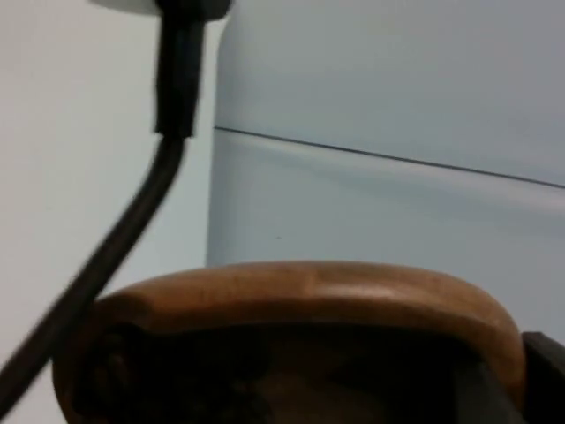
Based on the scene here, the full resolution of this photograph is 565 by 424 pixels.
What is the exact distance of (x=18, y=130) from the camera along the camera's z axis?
0.367m

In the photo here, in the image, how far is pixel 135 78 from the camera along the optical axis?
0.457 metres

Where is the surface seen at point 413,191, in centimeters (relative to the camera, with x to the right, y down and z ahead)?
(13.6, -3.7, 55.4)

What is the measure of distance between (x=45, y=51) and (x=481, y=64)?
37.6cm

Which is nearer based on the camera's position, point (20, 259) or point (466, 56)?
point (20, 259)

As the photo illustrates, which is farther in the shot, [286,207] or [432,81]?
[286,207]

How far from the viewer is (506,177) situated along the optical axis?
53.3cm

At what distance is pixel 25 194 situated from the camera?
38.3cm

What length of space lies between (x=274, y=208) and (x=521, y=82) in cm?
27.6

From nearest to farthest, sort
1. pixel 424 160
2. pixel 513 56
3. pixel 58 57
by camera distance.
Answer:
1. pixel 58 57
2. pixel 513 56
3. pixel 424 160

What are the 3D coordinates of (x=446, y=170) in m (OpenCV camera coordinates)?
(0.168, -0.058, 0.552)

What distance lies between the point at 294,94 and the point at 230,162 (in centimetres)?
11.1

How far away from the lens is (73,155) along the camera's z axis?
1.360 ft

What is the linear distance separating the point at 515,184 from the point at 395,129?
0.411 feet

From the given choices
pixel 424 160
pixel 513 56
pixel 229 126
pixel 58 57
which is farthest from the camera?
pixel 229 126

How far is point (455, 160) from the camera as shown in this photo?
537 millimetres

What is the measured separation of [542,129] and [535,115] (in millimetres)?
15

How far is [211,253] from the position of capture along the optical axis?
0.666 meters

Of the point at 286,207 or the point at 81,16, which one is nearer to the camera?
the point at 81,16

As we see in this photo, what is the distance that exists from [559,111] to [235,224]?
35.4cm

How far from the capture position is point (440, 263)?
0.572m

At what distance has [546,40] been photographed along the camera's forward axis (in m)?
0.482

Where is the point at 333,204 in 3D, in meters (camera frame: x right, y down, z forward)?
(0.055, -0.025, 0.576)
